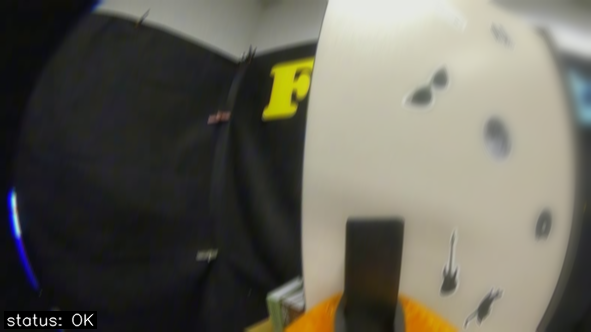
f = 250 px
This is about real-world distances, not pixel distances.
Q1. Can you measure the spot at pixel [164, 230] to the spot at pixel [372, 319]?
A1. 1.023 m.

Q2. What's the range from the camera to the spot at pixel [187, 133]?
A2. 1.024 m.

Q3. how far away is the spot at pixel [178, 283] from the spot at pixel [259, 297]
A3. 0.402 m.

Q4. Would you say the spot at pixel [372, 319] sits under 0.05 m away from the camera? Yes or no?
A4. No.

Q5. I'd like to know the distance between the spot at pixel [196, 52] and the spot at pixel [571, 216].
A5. 1.409 m.

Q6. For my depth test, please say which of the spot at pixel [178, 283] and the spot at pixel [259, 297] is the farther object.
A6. The spot at pixel [259, 297].

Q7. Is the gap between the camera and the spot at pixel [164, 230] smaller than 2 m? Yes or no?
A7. Yes.

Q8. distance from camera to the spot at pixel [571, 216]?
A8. 0.151 m.

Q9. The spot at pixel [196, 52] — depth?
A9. 1.016 m.

